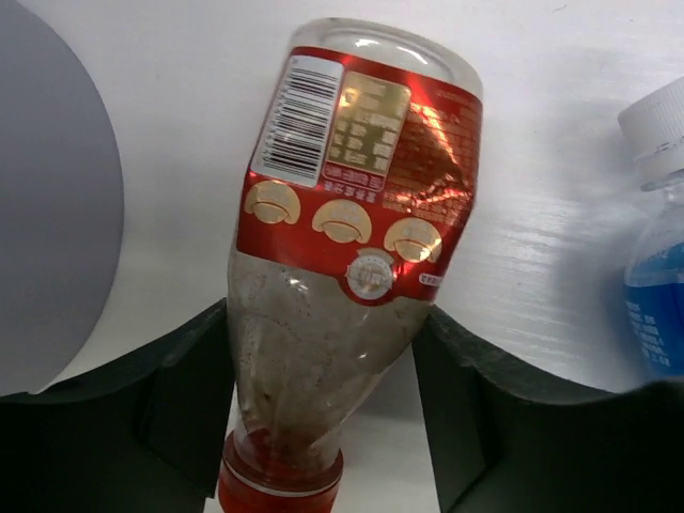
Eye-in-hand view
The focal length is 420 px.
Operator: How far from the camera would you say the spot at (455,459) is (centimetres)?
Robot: 9.4 centimetres
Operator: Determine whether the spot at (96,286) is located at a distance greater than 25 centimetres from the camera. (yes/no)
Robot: no
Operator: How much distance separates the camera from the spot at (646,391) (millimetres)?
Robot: 40 millimetres
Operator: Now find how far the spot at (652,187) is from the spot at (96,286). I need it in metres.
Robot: 0.195 metres
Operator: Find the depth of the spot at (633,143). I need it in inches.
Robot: 4.3 inches
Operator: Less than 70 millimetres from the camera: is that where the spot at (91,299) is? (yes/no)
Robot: no
